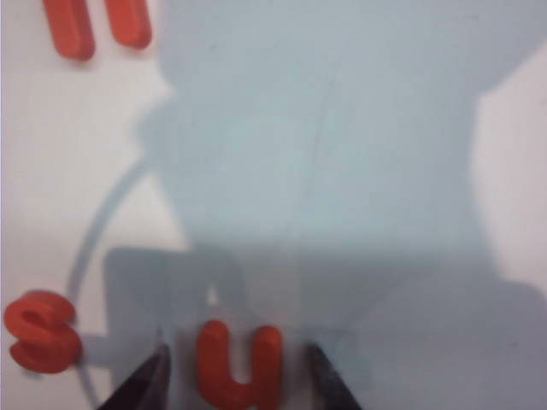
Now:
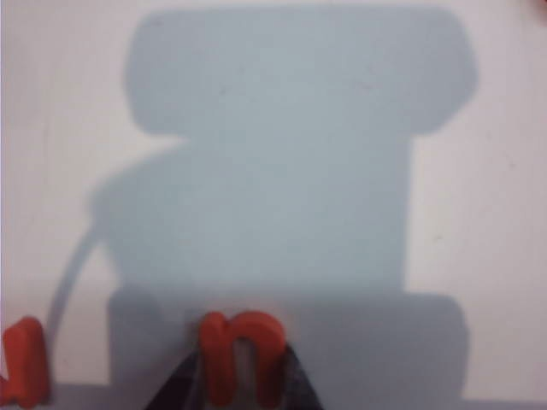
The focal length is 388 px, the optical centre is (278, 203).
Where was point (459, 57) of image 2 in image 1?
out of view
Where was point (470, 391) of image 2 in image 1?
out of view
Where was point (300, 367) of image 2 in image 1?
on the gripper
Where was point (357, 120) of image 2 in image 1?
out of view
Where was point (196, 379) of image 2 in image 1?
on the gripper
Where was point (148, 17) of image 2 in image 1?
out of view
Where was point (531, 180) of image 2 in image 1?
out of view
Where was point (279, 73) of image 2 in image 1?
out of view
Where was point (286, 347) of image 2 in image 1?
on the gripper
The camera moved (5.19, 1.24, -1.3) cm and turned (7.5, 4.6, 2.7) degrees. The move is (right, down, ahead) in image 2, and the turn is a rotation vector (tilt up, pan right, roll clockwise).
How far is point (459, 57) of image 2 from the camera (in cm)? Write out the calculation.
Match in image 1: out of view, so can't triangulate
Depth ≈ 8.8 cm
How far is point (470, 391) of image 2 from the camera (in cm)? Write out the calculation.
Match in image 1: out of view, so can't triangulate
Depth ≈ 9.9 cm
